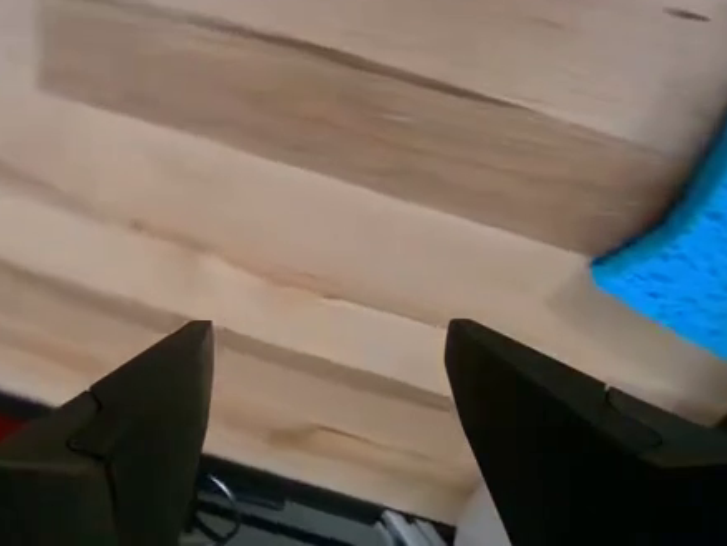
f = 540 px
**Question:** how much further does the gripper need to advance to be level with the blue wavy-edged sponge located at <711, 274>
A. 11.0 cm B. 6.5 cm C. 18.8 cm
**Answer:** B

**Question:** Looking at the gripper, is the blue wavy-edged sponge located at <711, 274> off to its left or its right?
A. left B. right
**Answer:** B

